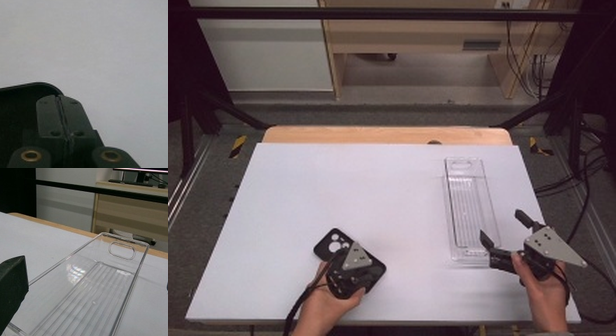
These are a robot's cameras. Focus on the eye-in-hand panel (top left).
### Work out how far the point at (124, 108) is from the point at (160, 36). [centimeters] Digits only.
6.0

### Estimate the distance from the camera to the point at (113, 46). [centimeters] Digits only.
15.3

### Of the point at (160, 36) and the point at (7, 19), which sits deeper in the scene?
point at (160, 36)

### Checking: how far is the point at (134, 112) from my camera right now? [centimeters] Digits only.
13.2

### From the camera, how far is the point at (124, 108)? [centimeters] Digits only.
13.2

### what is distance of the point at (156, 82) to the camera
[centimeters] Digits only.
14.6

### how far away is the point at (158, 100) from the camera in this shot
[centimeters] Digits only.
14.0

